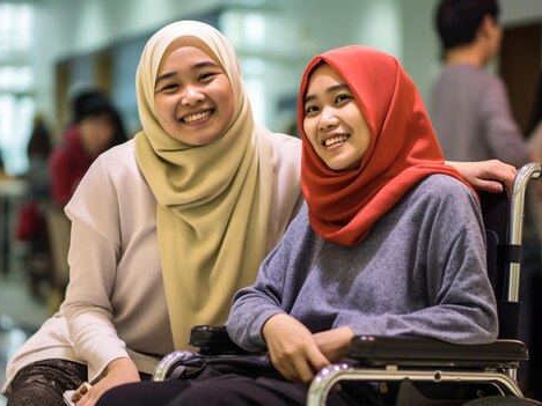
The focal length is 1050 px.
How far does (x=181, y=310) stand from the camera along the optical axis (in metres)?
2.19

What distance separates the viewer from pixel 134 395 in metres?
1.79

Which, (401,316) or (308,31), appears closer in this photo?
(401,316)

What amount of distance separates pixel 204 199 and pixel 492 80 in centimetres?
186

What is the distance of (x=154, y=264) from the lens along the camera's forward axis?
225cm

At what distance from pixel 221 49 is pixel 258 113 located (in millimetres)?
5089

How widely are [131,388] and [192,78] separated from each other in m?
0.74

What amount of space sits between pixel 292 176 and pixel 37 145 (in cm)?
644

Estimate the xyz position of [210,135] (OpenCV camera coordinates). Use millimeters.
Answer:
(-130, -143, 2237)

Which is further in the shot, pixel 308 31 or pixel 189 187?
pixel 308 31

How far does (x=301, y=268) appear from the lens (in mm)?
2005

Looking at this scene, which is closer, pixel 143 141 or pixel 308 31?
pixel 143 141

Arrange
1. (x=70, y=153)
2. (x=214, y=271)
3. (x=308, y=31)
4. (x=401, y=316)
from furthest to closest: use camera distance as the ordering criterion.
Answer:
(x=308, y=31) → (x=70, y=153) → (x=214, y=271) → (x=401, y=316)

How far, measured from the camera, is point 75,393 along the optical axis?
2.08m

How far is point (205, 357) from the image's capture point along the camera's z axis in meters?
1.99

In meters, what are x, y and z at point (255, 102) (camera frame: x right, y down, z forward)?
(-0.11, -0.70, 7.28)

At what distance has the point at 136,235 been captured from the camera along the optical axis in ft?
7.34

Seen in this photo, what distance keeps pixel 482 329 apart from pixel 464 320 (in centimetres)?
4

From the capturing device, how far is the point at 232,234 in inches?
86.5

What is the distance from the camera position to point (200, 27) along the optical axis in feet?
7.51

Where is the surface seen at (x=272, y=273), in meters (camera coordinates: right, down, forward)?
(0.00, 0.14, 2.03)

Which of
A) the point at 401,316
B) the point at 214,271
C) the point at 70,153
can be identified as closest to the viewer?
the point at 401,316

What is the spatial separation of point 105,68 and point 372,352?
8.65m
